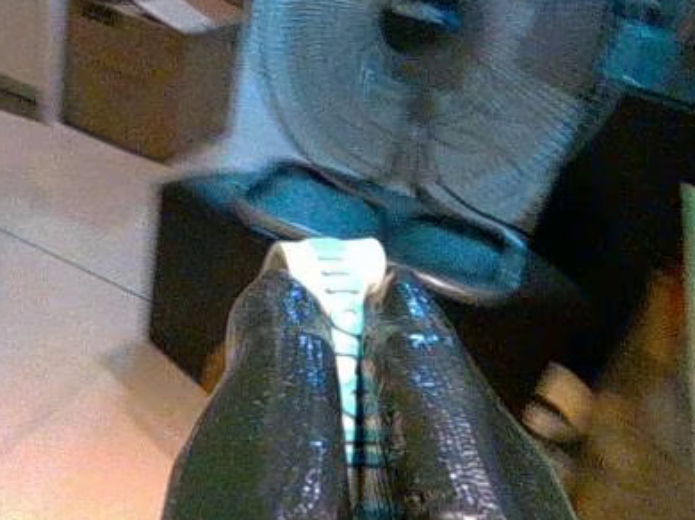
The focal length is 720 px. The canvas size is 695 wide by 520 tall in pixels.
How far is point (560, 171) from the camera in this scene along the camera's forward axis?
3.409 feet

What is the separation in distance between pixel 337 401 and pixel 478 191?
2.728ft

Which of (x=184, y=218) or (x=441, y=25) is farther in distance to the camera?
(x=184, y=218)

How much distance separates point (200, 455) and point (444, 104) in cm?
83.4

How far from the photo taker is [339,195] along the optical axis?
3.274 ft

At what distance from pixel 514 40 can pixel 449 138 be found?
139 millimetres

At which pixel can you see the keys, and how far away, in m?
[325, 269], 0.105 m

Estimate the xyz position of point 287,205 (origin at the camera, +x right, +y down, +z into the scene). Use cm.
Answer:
(-8.0, -7.1, 94.7)

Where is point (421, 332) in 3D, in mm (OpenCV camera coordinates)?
(8, 8, 80)

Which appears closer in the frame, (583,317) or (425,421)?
(425,421)

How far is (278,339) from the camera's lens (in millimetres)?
76

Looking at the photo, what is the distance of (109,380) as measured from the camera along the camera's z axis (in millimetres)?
992

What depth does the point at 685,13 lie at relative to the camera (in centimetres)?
126.3

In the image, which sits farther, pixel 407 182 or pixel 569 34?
pixel 407 182

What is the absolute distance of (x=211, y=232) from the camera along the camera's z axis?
35.55 inches

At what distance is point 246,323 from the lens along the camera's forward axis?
0.083 meters

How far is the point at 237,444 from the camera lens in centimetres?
6.3
